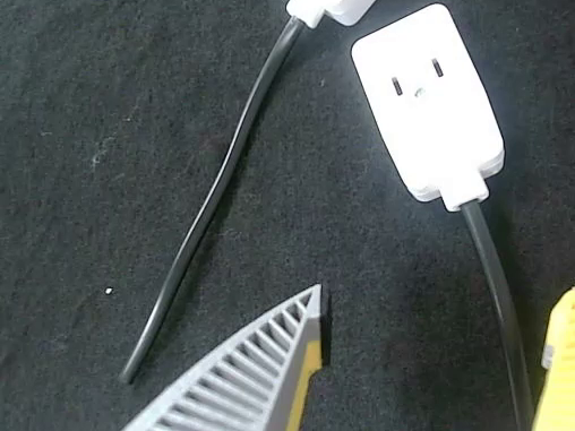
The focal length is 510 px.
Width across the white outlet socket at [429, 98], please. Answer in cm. 3.0 centimetres
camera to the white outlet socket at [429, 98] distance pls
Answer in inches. 5.6 inches
